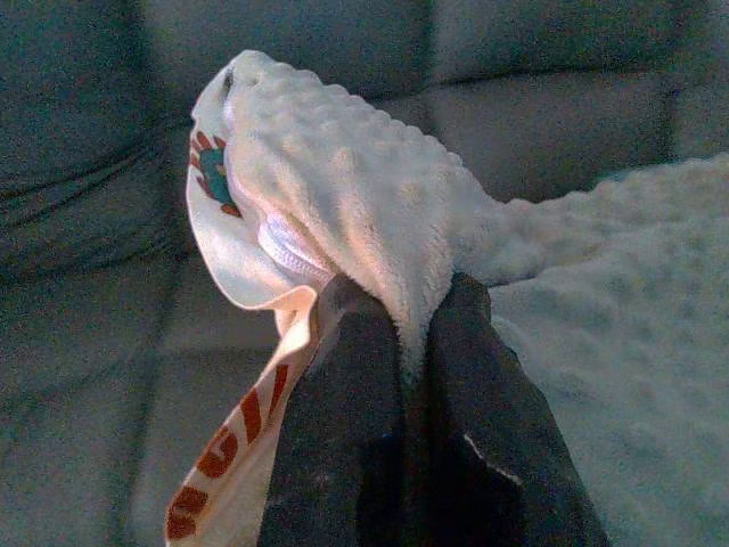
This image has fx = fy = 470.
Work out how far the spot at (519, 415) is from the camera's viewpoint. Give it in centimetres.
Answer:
6.1
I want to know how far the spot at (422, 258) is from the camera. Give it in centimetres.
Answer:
8.8
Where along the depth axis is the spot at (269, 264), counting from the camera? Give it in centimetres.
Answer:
13.0
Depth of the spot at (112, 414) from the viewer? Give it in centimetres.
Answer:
52.1
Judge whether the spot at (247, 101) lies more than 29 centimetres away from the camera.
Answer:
No
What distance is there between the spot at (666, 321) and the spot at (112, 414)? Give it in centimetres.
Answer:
56.2
